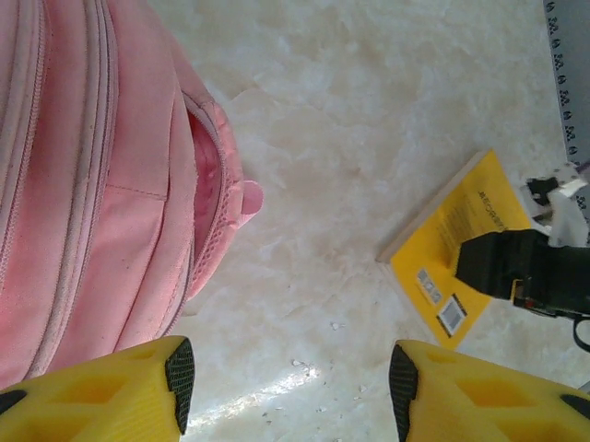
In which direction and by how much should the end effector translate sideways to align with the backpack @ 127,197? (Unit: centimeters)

Just about 8.0 cm to the left.

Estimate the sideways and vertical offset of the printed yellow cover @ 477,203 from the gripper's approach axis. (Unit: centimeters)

It's 21.7 cm to the right and 9.9 cm down in the gripper's frame.

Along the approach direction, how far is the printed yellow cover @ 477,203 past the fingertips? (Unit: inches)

The printed yellow cover @ 477,203: 13.1 in.

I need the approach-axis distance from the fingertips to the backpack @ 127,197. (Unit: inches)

Looks like 3.4 in.

